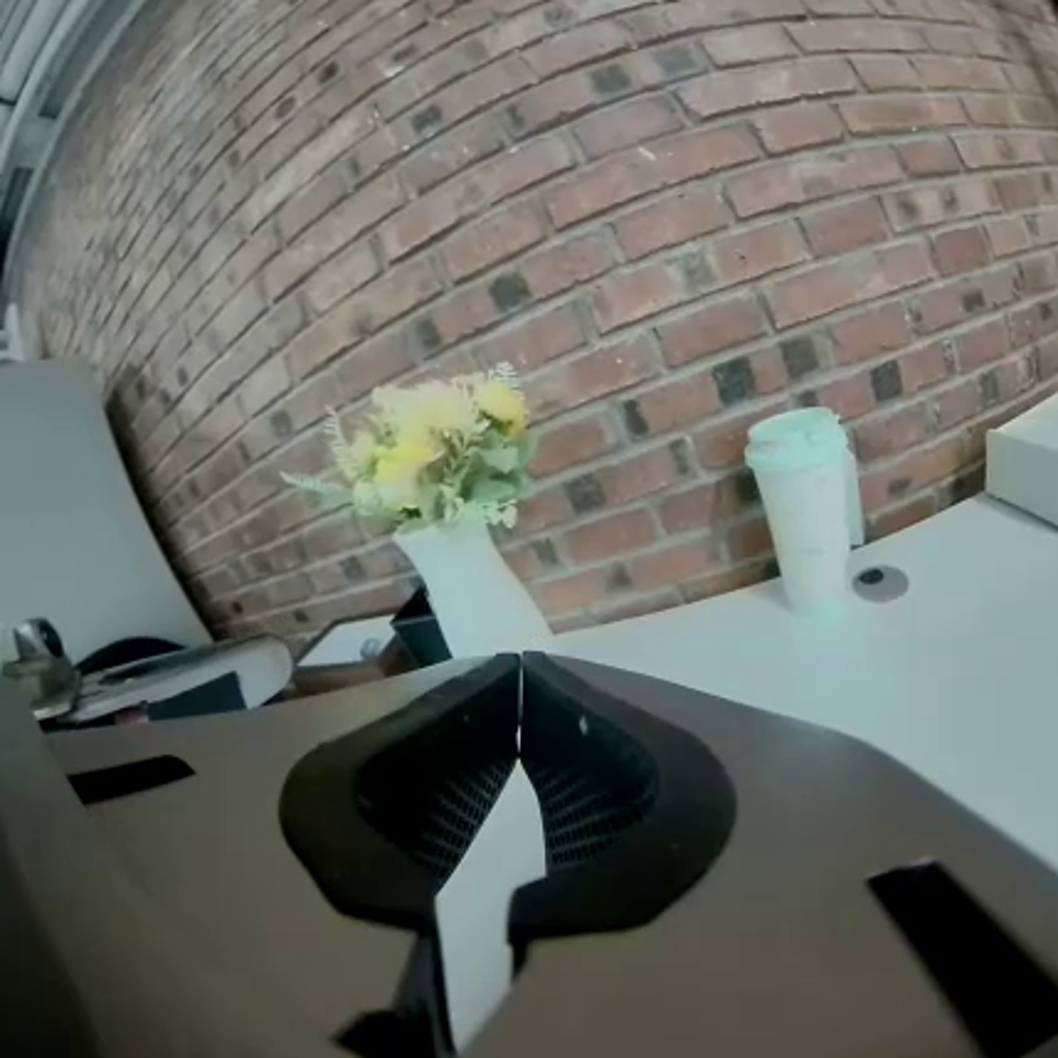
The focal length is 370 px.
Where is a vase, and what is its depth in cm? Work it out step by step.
Position in the image: (484, 607)
Edge pixels: (433, 606), (508, 569)
Size in the image = sqrt((508 - 433)^2 + (606 - 569)^2) = 84 px
Actual size: about 7.0 cm
Depth = focal length * actual size / size in the image = 370 * 7.0 / 84 = 30.8 cm
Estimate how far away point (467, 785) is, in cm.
7.8
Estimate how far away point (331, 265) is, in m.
0.399
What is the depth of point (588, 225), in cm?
33.4
